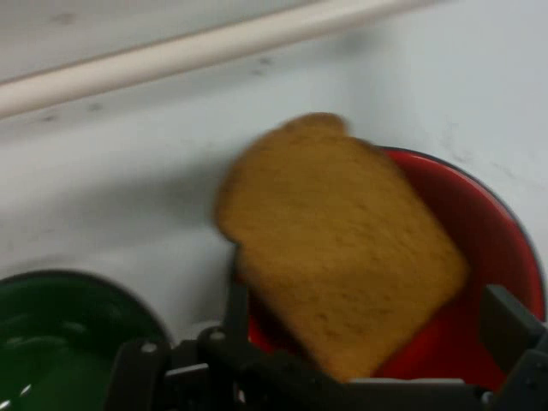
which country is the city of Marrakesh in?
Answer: Marrakesh is in Morocco.
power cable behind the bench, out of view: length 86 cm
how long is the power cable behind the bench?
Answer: The power cable is 86 cm long.
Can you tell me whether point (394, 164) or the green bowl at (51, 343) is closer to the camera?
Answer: Point (394, 164).
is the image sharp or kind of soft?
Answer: soft and a bit blurry
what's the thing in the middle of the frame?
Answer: a slice of toasted bread
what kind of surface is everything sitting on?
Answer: a white, slightly marked surface
